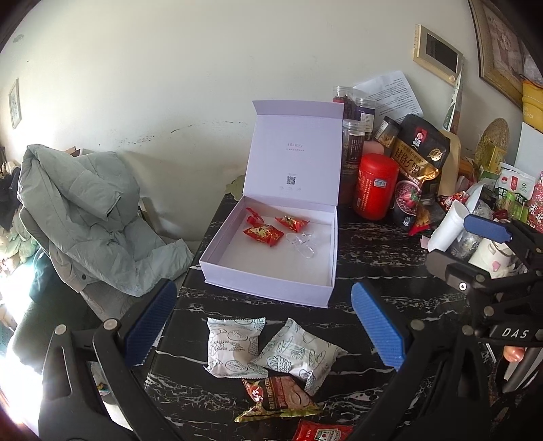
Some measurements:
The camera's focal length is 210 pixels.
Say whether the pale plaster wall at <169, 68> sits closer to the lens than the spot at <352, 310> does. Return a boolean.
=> false
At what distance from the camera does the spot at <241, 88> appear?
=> 54.6 cm
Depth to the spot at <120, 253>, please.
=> 60.1 cm
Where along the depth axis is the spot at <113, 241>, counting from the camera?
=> 62.1 cm
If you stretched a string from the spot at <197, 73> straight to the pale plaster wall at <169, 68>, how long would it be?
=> 11.0 cm
